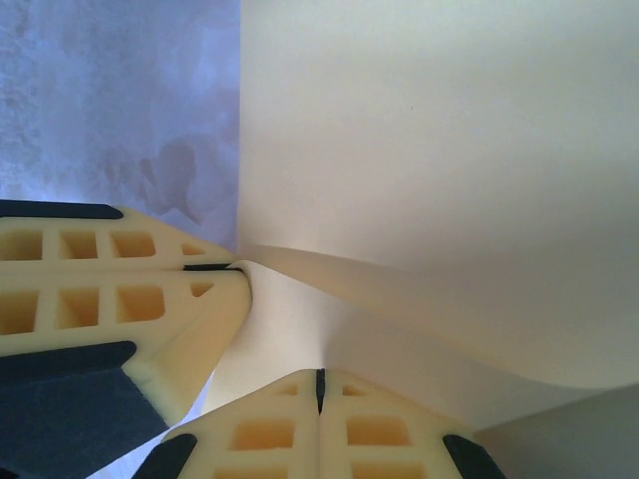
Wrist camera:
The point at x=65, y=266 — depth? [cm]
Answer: About 8.7 cm
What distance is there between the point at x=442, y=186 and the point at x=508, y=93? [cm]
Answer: About 1.9 cm
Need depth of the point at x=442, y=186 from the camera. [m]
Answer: About 0.074 m
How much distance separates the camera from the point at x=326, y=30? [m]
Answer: About 0.087 m
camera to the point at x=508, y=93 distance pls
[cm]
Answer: About 6.5 cm
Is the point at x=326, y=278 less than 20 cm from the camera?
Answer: Yes
